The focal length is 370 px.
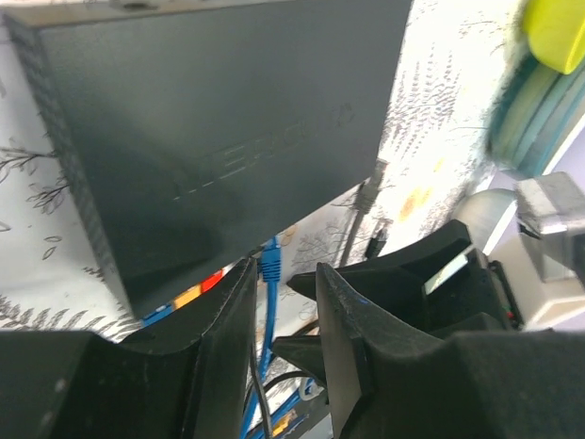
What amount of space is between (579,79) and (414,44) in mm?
281

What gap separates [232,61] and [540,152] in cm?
45.8

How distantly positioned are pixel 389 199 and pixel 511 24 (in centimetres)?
21.3

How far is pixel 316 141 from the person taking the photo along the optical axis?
0.169m

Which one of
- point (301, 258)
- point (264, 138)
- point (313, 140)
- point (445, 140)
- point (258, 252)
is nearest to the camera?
point (264, 138)

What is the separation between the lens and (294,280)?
26.2 cm

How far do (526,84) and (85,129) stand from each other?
518mm

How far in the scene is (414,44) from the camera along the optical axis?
24.2cm

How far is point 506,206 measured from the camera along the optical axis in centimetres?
50.6

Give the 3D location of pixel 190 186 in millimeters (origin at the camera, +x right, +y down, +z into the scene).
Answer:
(-35, -11, 126)

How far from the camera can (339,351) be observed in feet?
0.241

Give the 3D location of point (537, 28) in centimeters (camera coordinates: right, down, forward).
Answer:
(24.3, -18.9, 36.8)

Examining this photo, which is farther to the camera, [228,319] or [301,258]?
[301,258]

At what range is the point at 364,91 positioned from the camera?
178 millimetres

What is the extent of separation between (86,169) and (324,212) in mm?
179

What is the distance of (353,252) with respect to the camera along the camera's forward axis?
0.333m

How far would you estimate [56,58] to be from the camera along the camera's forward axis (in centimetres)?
8.1

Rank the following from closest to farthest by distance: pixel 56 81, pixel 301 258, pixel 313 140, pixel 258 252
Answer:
pixel 56 81
pixel 313 140
pixel 258 252
pixel 301 258

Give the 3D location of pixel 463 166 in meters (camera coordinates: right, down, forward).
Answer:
(0.218, -0.068, 0.474)

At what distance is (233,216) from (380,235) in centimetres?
23.4

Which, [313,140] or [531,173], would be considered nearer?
[313,140]

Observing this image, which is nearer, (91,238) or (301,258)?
(91,238)

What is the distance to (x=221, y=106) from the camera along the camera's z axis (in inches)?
4.77
